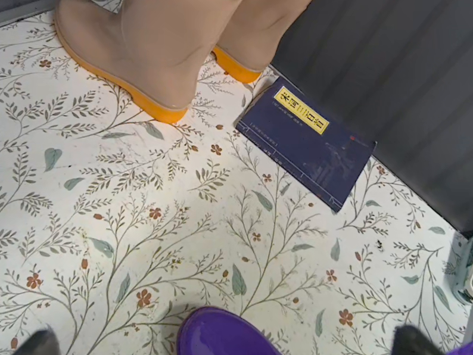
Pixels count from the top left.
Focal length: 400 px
- In pixel coordinates, is x of the dark blue book minus x of the wall-side beige boot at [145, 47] negative or positive?
- Positive
- Of the dark blue book or the wall-side beige boot, which would a left-moving sweep hit last?
- The wall-side beige boot
